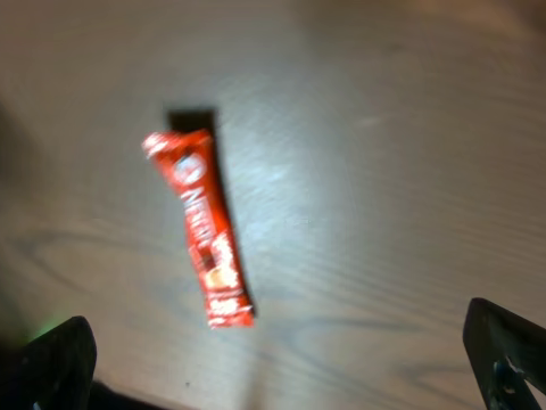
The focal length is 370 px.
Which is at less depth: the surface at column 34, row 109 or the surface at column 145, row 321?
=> The closer one is the surface at column 34, row 109.
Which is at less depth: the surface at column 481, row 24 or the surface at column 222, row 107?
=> The closer one is the surface at column 481, row 24.
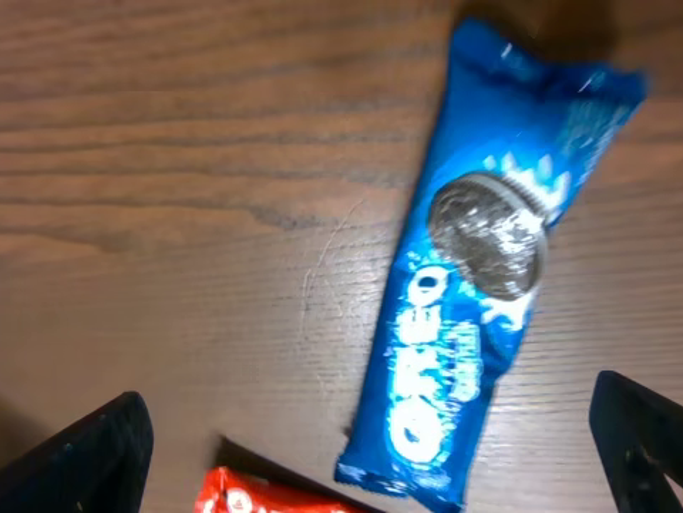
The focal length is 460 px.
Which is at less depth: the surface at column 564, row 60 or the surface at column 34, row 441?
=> The closer one is the surface at column 564, row 60.
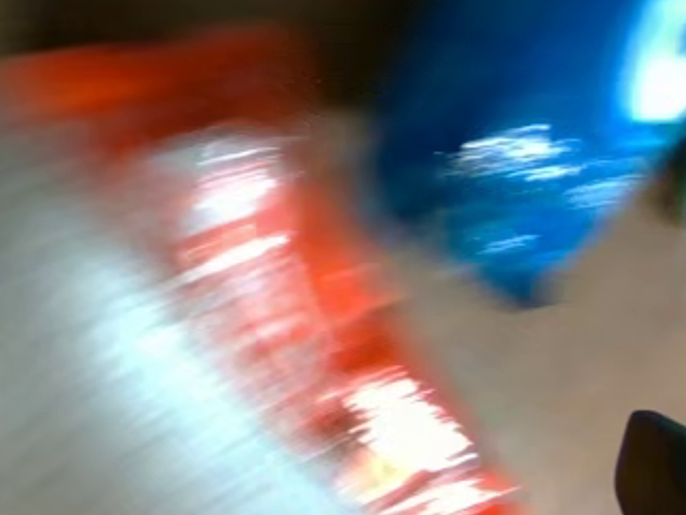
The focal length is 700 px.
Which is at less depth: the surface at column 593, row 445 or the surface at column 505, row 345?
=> The closer one is the surface at column 505, row 345.
